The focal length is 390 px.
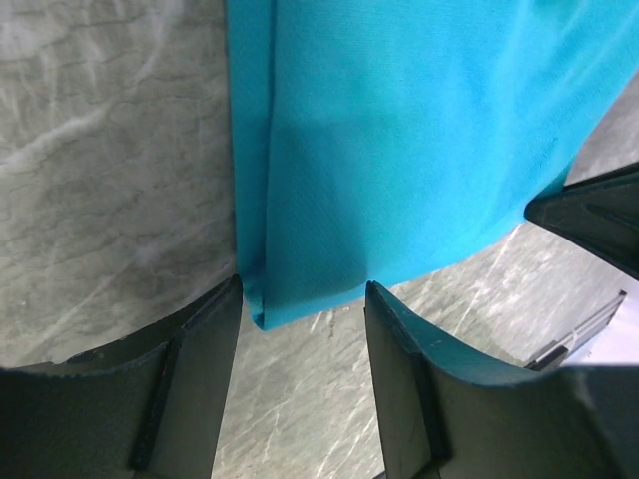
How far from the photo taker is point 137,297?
5.27 inches

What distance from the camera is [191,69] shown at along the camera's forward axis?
0.354 ft

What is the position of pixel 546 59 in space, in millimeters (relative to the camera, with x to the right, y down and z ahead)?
(107, -86, 181)

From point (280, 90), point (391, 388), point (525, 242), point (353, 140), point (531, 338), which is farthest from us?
point (531, 338)

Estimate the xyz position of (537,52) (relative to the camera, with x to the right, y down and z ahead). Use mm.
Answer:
(99, -86, 175)

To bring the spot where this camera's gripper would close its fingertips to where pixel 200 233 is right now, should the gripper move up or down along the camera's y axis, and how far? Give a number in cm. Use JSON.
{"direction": "up", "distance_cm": 2.1}

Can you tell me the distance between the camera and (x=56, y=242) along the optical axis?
0.110 metres

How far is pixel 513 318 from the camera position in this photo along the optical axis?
0.380 metres

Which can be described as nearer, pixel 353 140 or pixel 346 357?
pixel 353 140

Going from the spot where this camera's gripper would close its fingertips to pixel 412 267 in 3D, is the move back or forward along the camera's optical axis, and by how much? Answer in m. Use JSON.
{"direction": "forward", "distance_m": 0.056}

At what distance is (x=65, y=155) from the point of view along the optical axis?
0.331 feet

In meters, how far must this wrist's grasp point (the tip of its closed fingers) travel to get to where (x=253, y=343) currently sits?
0.048

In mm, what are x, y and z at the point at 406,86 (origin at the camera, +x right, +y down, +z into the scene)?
(33, -58, 144)

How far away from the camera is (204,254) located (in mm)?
141

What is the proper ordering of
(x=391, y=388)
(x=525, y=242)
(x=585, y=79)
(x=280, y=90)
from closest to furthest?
1. (x=391, y=388)
2. (x=280, y=90)
3. (x=585, y=79)
4. (x=525, y=242)

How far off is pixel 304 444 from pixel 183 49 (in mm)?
245

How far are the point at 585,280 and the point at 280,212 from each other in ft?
1.540

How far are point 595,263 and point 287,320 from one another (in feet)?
1.453

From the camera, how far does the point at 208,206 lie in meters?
0.132

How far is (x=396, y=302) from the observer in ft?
0.383

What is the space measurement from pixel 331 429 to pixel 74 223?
0.226m

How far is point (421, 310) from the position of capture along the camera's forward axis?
0.259 meters

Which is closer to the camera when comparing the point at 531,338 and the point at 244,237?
the point at 244,237

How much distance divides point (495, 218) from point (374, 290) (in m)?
0.137

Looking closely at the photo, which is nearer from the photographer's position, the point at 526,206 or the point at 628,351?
the point at 526,206

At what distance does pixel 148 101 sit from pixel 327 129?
0.189 ft

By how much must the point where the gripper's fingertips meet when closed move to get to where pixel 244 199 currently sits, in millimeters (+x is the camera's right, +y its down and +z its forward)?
(-20, -33, -13)
